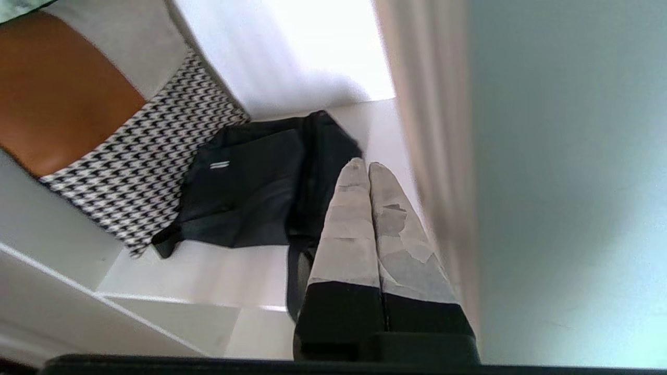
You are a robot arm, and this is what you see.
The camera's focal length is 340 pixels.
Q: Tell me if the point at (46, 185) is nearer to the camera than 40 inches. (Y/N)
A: Y
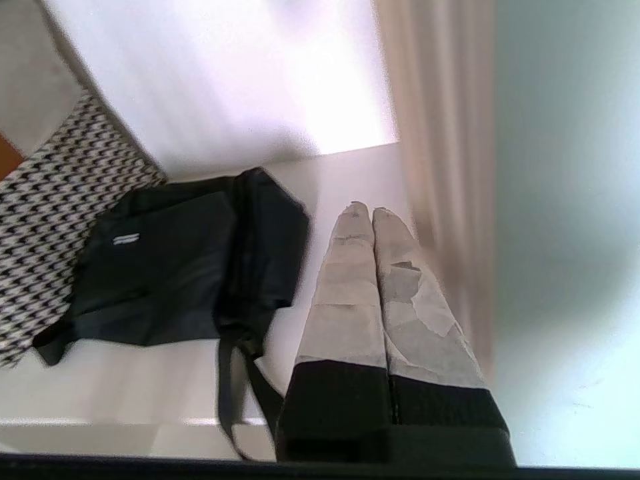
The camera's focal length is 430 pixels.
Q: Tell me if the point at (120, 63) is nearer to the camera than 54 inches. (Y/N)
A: Y
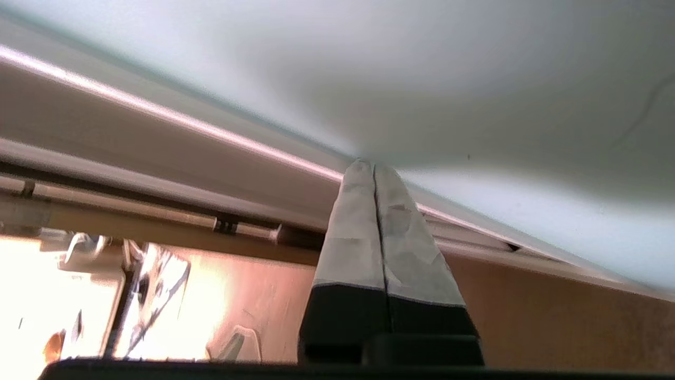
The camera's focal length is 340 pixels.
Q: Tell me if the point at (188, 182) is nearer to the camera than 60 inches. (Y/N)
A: Y
